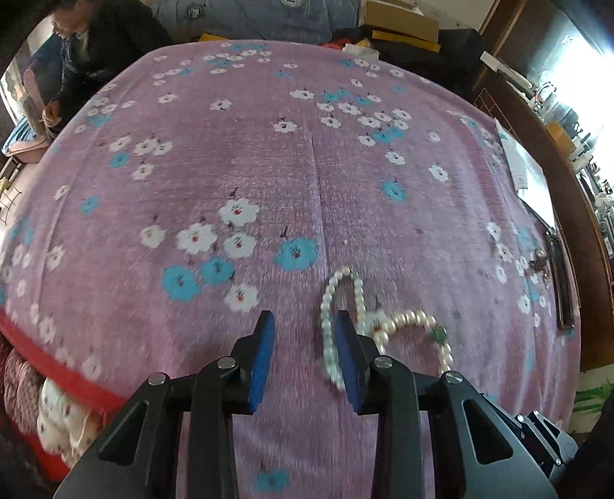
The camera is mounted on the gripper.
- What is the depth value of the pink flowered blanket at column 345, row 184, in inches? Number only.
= 7
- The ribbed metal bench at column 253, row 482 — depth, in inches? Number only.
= Not found
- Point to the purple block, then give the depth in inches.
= Purple block not found
